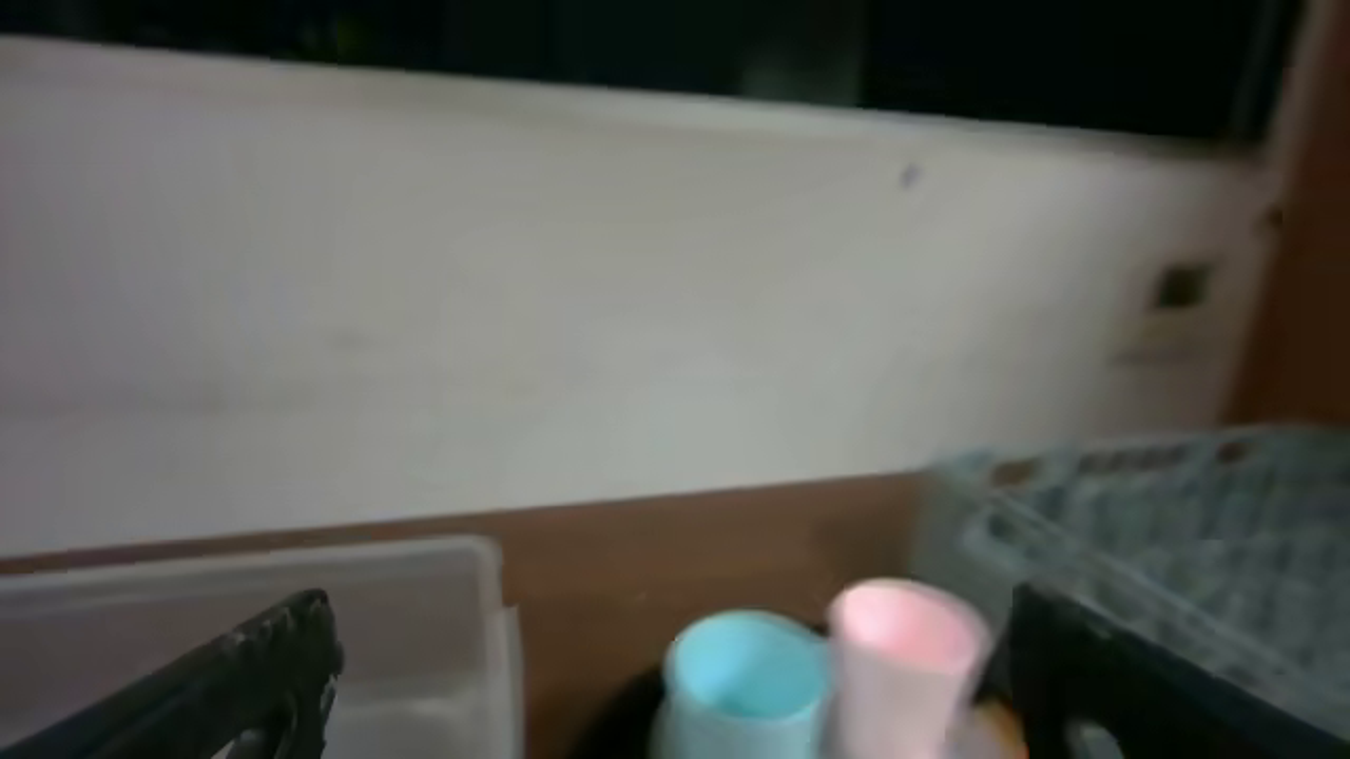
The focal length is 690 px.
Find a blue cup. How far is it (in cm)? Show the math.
Position in the image: (747, 660)
Edge pixels: (667, 685), (830, 685)
Size in pixels = 830 − 667 = 163 px
Actual size ≈ 7.7 cm
Distance from the camera = focal length × actual size / size in pixels = 690 × 7.7 / 163 = 32.6 cm
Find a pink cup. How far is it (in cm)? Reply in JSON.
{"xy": [908, 631], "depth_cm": 36.9}
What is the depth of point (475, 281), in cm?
59.2
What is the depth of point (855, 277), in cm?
71.1
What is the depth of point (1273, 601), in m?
0.538
